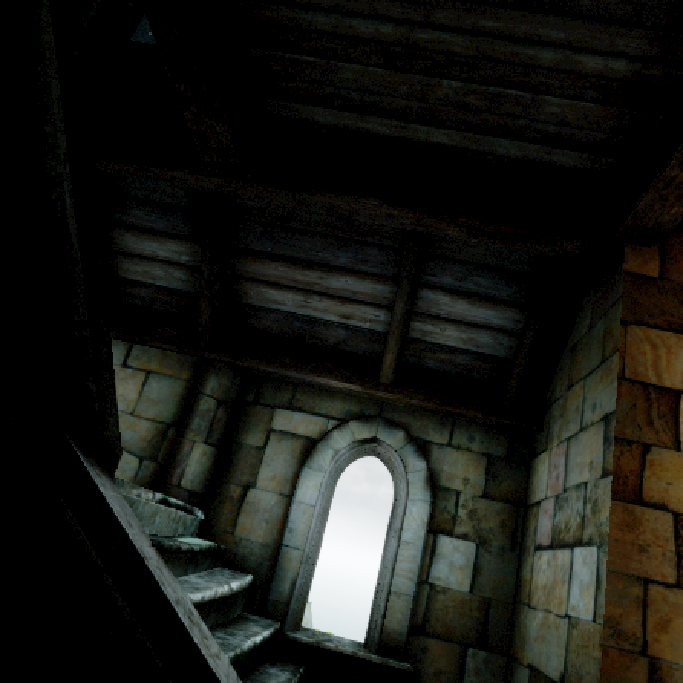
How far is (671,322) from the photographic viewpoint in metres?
3.45

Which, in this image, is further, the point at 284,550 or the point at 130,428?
the point at 130,428

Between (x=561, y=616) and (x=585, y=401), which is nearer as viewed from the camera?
(x=561, y=616)

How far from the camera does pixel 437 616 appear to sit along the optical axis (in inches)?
167

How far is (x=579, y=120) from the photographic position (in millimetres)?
3404

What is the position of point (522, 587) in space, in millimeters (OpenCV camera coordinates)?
(1609, 2187, 4113)

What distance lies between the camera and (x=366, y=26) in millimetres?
3244

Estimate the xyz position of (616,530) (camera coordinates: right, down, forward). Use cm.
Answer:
(170, 117, 287)

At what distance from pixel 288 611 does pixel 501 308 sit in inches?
133

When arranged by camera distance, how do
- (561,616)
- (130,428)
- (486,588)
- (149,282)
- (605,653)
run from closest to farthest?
(605,653) < (561,616) < (486,588) < (130,428) < (149,282)

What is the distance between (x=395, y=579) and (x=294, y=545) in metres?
1.00

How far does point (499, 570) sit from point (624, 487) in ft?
6.21

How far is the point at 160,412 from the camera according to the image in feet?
16.1

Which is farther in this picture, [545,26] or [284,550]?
[284,550]

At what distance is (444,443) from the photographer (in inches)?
193

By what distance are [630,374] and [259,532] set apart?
3.48 m

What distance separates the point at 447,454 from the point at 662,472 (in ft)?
6.96

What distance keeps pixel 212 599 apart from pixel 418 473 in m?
2.31

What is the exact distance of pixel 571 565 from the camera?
326 cm

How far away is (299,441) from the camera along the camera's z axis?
4982mm

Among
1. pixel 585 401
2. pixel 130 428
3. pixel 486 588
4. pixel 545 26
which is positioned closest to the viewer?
pixel 545 26

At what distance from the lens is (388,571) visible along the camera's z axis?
444cm

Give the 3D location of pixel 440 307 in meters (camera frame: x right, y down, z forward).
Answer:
(0.94, -0.30, 4.64)
